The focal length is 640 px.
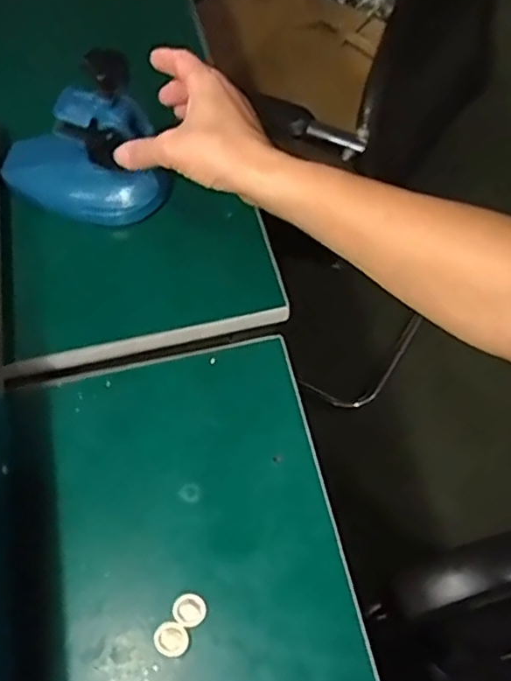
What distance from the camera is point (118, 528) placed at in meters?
0.42

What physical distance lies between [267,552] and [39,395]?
20.8 cm

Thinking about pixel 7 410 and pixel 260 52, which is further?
pixel 260 52

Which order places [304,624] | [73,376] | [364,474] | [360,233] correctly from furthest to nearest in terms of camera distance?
[364,474] → [73,376] → [360,233] → [304,624]

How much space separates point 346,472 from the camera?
1.02 metres

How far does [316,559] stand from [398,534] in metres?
0.62

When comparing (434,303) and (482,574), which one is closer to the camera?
(434,303)

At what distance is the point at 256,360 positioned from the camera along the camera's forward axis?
1.607ft

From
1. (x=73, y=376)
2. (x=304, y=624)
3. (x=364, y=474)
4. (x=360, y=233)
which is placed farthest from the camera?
(x=364, y=474)

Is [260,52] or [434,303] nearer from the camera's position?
[434,303]

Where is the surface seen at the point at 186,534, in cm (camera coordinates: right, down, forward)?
(-4.6, 13.1, 42.1)

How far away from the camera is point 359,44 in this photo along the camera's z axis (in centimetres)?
107.9

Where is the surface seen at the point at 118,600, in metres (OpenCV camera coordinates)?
(-0.089, 0.168, 0.398)

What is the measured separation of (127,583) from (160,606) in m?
0.03

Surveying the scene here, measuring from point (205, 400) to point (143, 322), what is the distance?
0.18 m

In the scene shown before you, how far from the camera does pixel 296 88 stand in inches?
42.95

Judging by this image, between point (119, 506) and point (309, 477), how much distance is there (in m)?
0.13

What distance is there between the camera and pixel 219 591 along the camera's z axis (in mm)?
399

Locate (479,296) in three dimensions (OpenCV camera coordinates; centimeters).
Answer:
(13.6, -2.6, 39.8)

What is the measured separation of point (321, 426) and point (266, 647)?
665 mm

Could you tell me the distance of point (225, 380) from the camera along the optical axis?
0.48 m

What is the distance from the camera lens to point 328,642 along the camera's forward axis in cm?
37.7

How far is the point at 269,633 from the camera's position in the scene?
385 millimetres
